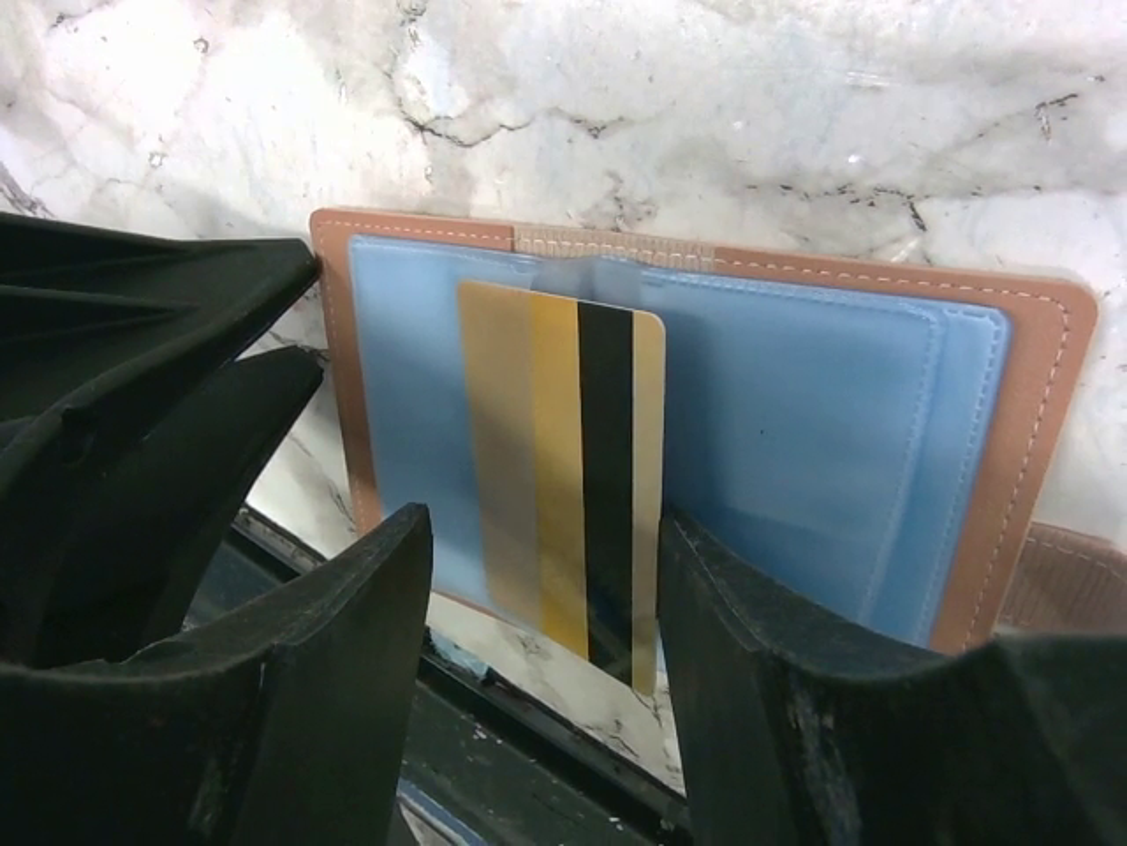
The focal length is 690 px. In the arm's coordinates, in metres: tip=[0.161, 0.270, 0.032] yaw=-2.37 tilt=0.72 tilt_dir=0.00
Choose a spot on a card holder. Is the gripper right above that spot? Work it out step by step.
Card holder: pixel (1041, 441)
Going straight down, the gripper lands at: (552, 508)
Offset right in the picture ≈ 0.085 m
Offset up in the picture ≈ 0.032 m
Picture right, in the arm's axes = (cos(yaw), sin(yaw)) = (cos(-2.37), sin(-2.37)) = (-0.717, -0.697)
Picture up, in the arm's axes = (-sin(yaw), cos(yaw)) = (0.697, -0.717)
Move = offset right · picture right + offset up · picture up = 0.085 · (-0.717, -0.697) + 0.032 · (0.697, -0.717) = (-0.039, -0.082) m
Goal = tip + move = (0.161, 0.270) + (-0.039, -0.082) = (0.122, 0.188) m
Length of the move = √((-0.039)² + (-0.082)²) = 0.091 m
Lined up (within 0.02 m)? 0.091 ≥ 0.02, so no
